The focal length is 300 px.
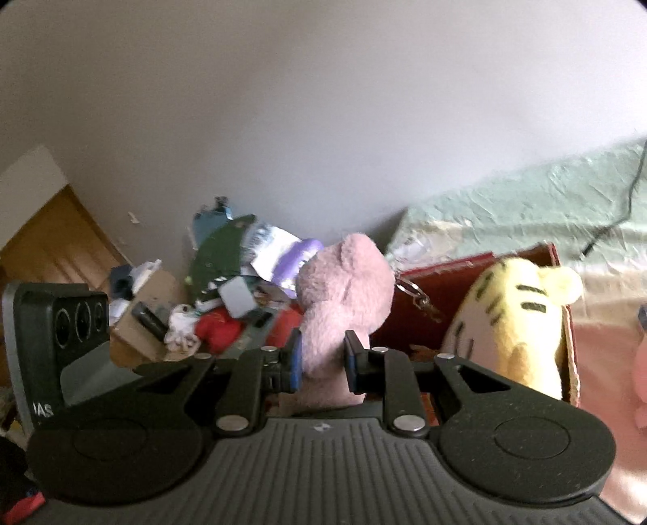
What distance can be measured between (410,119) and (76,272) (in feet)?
8.250

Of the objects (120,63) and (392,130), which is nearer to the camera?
(392,130)

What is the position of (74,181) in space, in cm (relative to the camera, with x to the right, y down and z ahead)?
(-193.3, -61.6, 167.5)

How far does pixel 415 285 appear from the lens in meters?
0.258

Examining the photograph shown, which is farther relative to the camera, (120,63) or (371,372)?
(120,63)

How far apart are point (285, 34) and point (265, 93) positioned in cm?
15.6

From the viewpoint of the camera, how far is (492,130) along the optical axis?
1.500 feet

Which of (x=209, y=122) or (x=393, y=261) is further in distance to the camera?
(x=209, y=122)

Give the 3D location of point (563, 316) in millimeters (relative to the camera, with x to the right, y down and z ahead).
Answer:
(139, 32, 133)

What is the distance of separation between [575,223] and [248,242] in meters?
0.680

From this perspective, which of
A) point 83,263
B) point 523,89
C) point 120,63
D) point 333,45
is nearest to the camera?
point 523,89

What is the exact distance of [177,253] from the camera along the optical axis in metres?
1.450

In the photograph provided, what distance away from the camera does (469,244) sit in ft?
1.417

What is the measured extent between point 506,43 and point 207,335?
88.4 cm

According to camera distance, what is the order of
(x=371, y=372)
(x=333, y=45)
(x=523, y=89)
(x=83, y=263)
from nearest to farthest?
(x=371, y=372) → (x=523, y=89) → (x=333, y=45) → (x=83, y=263)

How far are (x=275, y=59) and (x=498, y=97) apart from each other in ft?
1.503

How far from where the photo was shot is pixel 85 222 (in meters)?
1.902

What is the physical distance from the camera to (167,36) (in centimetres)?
57.7

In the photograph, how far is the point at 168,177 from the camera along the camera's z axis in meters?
1.023

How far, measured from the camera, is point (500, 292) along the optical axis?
0.151m

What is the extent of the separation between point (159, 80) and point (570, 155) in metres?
1.079

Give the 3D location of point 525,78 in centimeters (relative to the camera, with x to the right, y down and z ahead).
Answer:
(34.3, -31.2, 35.8)

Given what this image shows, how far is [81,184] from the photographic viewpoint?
1616mm
